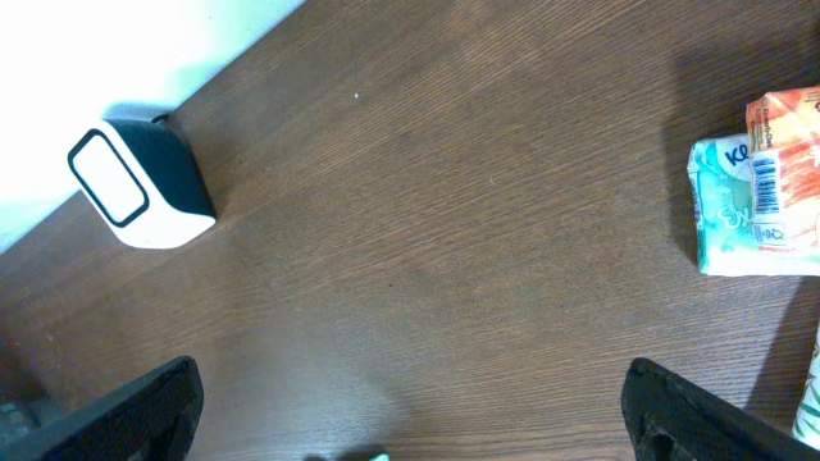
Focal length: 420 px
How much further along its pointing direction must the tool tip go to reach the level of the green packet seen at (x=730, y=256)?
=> Around 123 mm forward.
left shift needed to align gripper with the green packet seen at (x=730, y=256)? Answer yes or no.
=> no
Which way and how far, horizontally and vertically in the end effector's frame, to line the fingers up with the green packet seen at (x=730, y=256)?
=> It's 172 mm right and 33 mm down in the gripper's frame.
